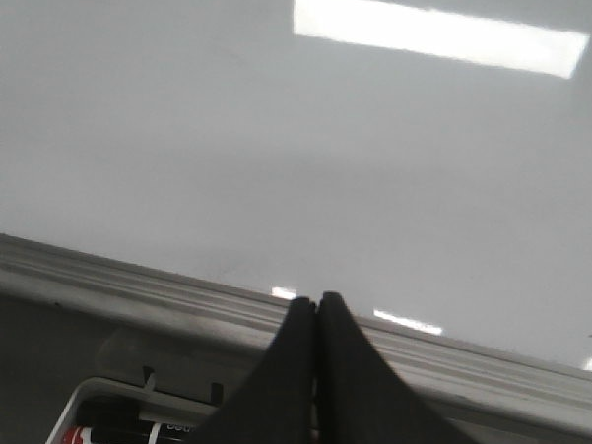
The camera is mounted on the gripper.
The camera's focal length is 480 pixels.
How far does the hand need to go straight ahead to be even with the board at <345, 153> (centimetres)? 8.0 cm
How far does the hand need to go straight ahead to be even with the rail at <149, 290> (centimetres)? 5.8 cm
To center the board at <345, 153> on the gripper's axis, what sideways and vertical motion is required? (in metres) Right 0.010 m; up 0.024 m
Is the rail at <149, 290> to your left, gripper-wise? Yes
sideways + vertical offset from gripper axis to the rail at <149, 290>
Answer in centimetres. Left 6.2 cm; down 2.3 cm
